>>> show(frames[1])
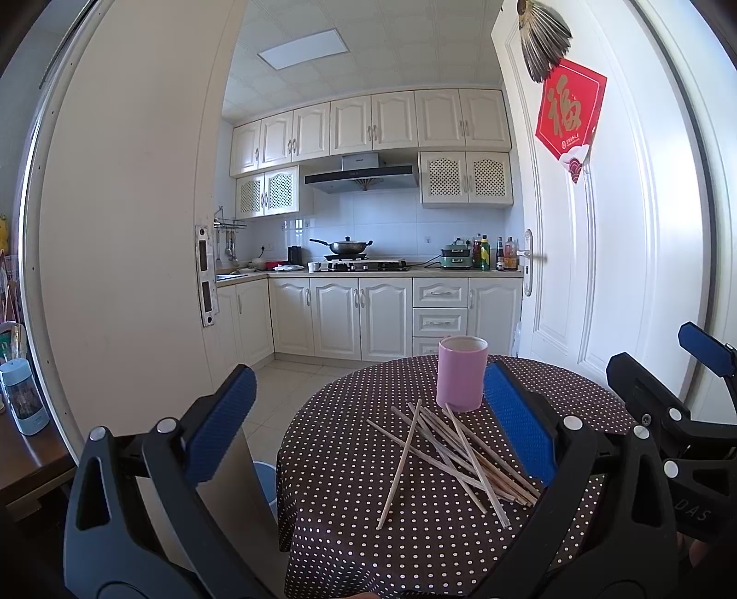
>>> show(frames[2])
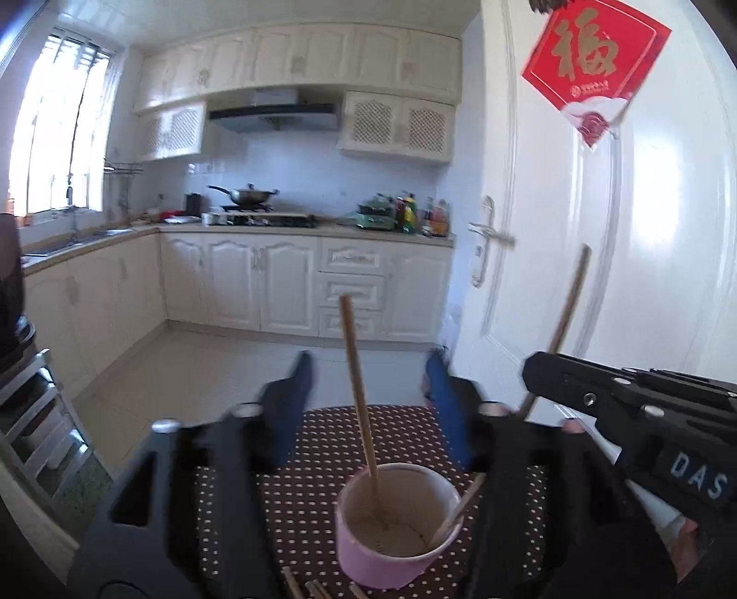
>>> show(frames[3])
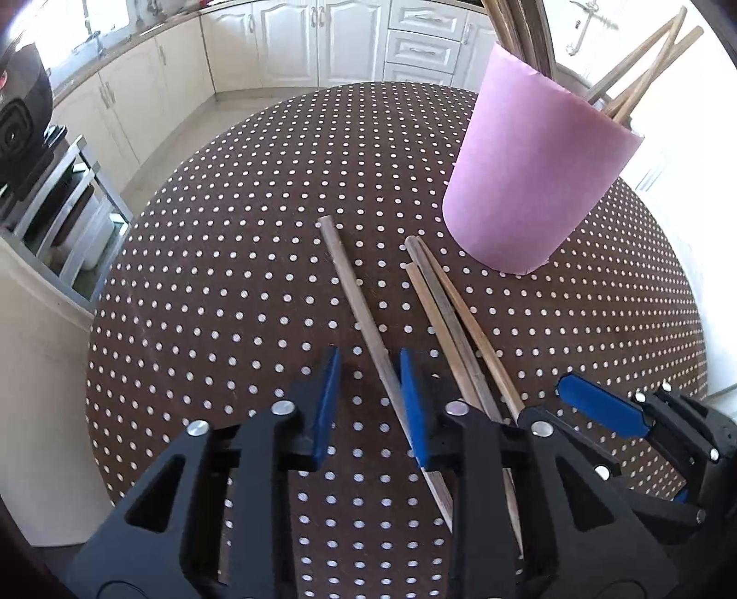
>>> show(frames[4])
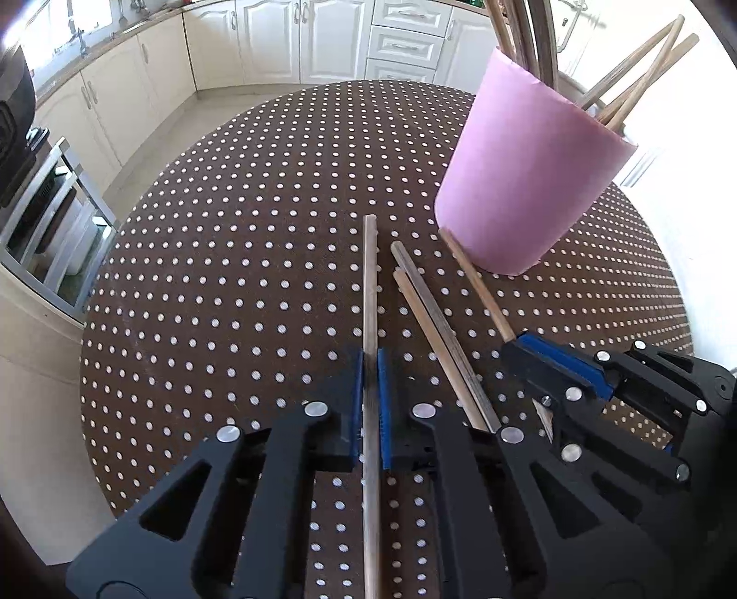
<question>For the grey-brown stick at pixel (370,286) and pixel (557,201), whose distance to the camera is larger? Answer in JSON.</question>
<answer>{"result": "grey-brown stick at pixel (370,286)"}</answer>
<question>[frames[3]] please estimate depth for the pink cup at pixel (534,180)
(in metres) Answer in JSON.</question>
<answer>{"result_m": 0.1}</answer>
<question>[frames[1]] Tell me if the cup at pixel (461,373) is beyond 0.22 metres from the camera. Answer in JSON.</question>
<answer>{"result": true}</answer>
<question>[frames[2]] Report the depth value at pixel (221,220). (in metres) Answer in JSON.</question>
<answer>{"result_m": 1.7}</answer>
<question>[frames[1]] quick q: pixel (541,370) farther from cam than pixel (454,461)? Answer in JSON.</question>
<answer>{"result": true}</answer>
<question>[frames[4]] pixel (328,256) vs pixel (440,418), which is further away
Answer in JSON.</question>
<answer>{"result": "pixel (328,256)"}</answer>
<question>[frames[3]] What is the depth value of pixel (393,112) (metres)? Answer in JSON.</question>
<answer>{"result_m": 0.2}</answer>
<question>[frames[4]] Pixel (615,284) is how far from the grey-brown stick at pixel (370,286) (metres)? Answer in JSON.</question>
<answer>{"result_m": 0.2}</answer>
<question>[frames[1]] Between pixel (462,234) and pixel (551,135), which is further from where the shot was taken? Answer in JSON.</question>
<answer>{"result": "pixel (462,234)"}</answer>
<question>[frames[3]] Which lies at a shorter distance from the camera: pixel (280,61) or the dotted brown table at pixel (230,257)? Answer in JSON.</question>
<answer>{"result": "dotted brown table at pixel (230,257)"}</answer>
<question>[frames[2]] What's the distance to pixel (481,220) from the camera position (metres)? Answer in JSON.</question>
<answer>{"result_m": 0.7}</answer>
